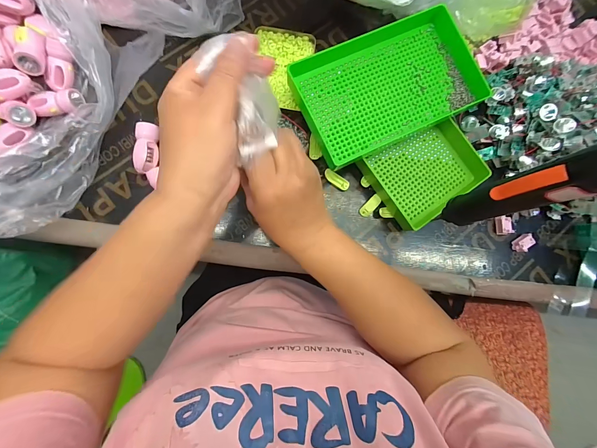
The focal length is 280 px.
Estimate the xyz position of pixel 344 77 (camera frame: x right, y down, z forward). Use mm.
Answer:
(65, -208, 396)

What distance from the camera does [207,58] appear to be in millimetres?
217

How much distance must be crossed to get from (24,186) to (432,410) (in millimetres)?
490

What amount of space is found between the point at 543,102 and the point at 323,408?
51.2cm

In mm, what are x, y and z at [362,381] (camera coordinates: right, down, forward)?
(53, 130, 230)

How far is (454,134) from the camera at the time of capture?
42.1 centimetres

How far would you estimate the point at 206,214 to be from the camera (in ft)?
0.755

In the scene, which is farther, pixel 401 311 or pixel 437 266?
pixel 437 266

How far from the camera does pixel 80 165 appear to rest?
14.31 inches

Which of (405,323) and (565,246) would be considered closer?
(405,323)

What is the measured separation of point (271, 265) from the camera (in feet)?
1.334

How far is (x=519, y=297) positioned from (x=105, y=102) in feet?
2.110

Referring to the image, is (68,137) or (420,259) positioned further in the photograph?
(420,259)

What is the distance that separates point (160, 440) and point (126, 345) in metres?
0.102

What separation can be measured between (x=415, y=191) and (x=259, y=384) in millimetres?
336

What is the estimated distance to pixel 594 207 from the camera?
412 mm

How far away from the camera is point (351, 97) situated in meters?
0.393

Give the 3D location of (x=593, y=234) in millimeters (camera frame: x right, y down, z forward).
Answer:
(424, 16, 400)

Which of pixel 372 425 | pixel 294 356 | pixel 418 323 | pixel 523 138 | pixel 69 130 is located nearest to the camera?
pixel 372 425

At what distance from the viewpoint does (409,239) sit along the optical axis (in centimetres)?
42.0

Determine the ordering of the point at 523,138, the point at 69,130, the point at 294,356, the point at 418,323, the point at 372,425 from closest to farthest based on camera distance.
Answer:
the point at 372,425 → the point at 294,356 → the point at 418,323 → the point at 69,130 → the point at 523,138

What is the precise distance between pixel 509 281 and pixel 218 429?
1.433 feet

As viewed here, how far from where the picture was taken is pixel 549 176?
20.6cm
